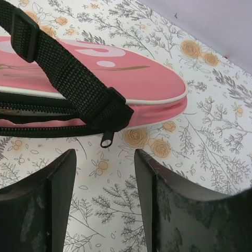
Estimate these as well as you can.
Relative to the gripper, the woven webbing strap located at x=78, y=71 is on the left.
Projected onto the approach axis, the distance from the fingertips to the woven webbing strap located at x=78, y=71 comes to 12 millimeters.
